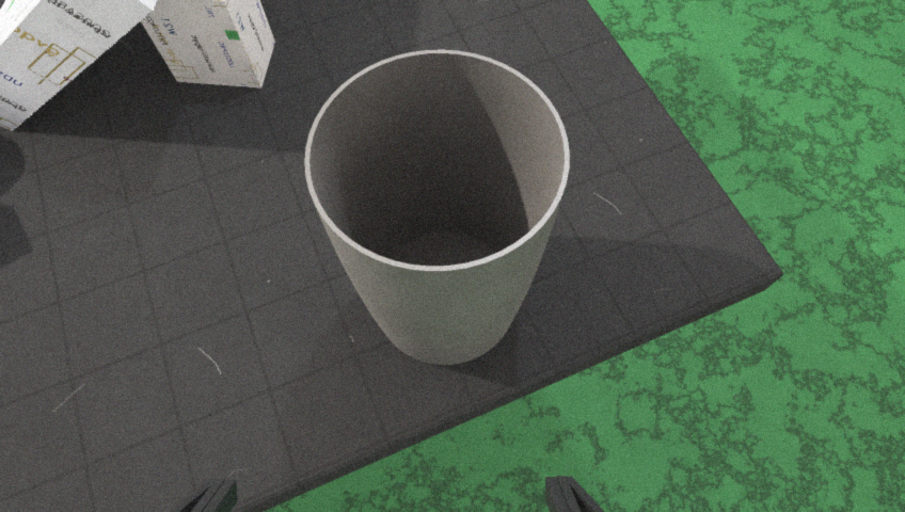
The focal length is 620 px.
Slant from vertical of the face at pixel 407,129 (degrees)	2 degrees
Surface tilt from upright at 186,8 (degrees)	0 degrees
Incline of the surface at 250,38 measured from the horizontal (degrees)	90 degrees
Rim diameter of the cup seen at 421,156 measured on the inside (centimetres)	9 cm
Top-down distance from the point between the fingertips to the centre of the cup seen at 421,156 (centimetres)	12 cm
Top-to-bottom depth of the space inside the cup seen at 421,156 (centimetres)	14 cm
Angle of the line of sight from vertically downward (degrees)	25 degrees
